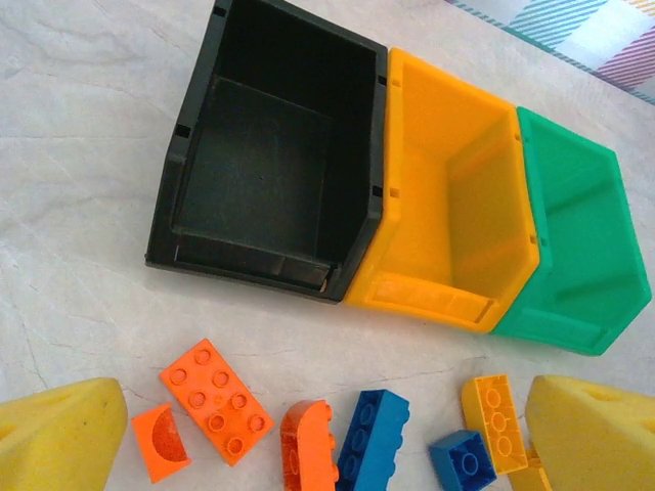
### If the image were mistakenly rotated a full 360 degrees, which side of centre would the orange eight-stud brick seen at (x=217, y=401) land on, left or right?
left

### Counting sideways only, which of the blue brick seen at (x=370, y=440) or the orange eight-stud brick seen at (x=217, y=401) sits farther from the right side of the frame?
the orange eight-stud brick

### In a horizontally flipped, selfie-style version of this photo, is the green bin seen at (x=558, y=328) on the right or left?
left

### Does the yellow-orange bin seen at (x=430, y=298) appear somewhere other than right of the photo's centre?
no

